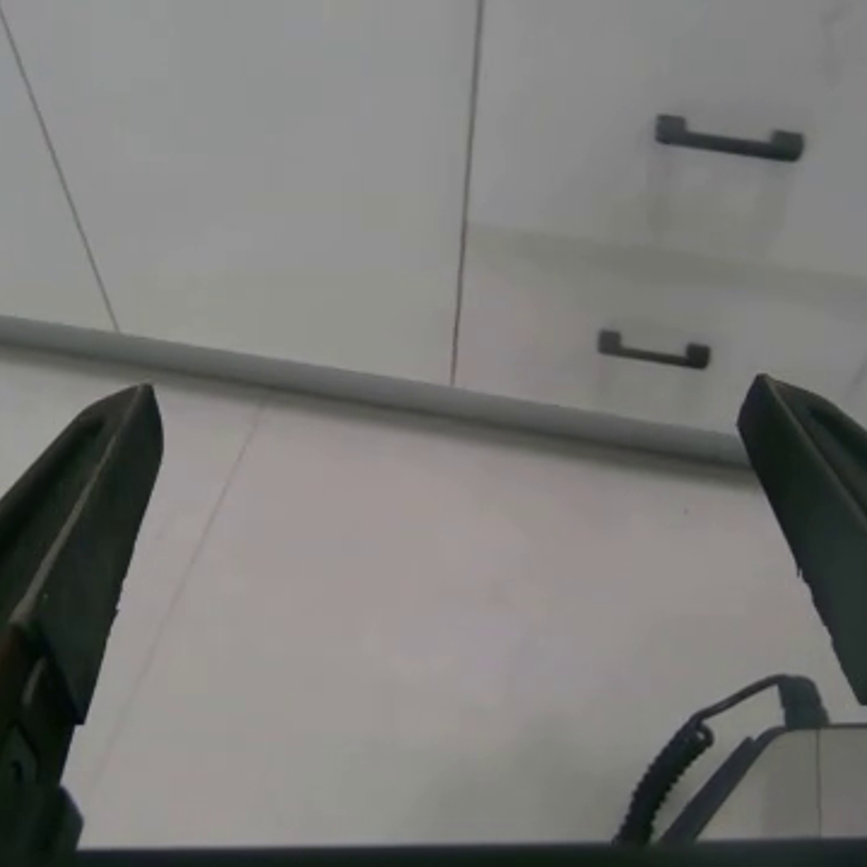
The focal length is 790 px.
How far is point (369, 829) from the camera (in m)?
0.64
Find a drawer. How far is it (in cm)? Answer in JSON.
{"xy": [793, 326], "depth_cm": 67.8}
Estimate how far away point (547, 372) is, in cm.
77.5
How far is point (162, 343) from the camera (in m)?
0.91
